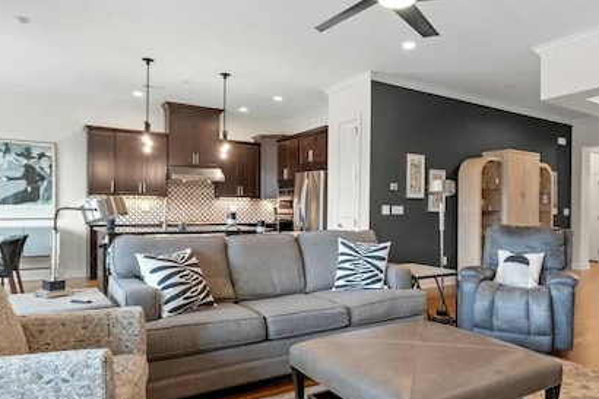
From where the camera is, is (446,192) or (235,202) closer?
(446,192)

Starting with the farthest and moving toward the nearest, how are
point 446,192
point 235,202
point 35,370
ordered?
point 235,202, point 446,192, point 35,370

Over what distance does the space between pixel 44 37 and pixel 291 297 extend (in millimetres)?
3679

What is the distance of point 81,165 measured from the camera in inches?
295

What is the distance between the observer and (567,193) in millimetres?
7636

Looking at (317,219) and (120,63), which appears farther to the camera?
(317,219)

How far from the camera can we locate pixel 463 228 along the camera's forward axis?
619 cm

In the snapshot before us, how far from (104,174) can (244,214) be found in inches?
95.6

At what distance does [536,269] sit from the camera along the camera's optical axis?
3.58 meters

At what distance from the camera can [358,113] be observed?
5.73 metres

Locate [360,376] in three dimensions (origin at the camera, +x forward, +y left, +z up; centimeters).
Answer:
(187, -26, -75)

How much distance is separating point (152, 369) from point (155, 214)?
5.66 metres

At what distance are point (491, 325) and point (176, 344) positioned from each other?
2411mm

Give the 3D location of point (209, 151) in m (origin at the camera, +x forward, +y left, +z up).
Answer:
(7.62, 1.39, 0.76)

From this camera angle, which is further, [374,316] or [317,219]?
[317,219]

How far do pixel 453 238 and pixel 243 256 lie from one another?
3.78 m

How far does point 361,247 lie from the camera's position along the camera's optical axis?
3810mm

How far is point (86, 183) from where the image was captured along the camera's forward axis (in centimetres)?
743

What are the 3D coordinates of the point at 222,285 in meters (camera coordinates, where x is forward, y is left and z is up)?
(3.42, 0.54, -0.63)

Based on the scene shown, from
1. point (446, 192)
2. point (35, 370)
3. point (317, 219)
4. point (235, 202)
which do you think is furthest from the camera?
point (235, 202)

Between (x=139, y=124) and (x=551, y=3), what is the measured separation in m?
6.41

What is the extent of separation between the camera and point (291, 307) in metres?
3.10

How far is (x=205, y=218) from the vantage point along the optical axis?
8343 mm
